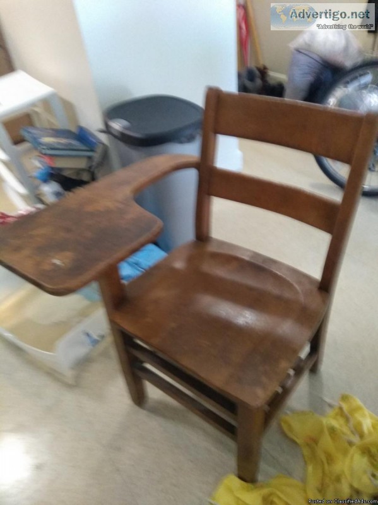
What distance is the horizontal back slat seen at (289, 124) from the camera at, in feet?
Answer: 5.0
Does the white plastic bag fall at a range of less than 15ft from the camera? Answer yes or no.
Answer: yes
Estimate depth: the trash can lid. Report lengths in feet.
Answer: 6.7
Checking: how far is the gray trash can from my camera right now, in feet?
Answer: 6.5
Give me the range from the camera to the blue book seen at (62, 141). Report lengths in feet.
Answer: 7.4
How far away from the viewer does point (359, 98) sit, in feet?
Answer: 8.2
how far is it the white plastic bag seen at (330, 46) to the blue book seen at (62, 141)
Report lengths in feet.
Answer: 4.4
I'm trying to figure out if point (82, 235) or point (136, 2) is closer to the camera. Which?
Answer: point (82, 235)
